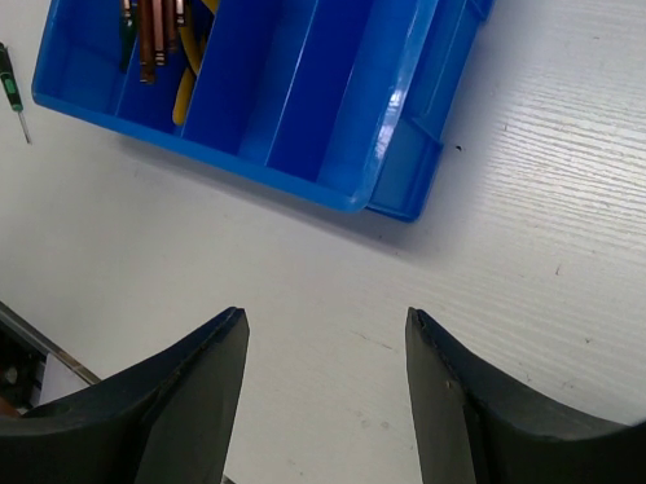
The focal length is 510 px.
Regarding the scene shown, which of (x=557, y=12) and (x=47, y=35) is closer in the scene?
(x=557, y=12)

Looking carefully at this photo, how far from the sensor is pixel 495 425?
66mm

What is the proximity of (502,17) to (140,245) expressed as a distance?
36.0 cm

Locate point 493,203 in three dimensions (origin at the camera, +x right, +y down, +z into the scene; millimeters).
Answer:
(105, -23, 307)

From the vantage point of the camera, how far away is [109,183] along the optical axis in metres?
0.517

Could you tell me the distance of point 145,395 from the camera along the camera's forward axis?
0.272 feet

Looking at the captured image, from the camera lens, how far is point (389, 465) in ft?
1.087

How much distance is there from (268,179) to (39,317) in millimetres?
413

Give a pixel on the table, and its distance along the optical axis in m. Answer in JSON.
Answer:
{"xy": [606, 203], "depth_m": 0.273}

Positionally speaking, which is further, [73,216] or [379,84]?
[73,216]

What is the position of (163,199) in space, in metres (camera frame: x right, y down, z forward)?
(-0.145, -0.038, 0.471)

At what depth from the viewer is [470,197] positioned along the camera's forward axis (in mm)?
315

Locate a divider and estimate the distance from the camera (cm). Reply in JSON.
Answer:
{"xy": [211, 49], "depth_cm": 37.2}

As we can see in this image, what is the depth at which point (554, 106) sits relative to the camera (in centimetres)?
29.2

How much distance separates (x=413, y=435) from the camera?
1.060 feet

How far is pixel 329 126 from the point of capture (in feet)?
1.203

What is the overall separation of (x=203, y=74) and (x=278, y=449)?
0.929 feet

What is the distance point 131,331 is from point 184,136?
0.690 ft

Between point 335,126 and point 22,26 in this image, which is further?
point 22,26
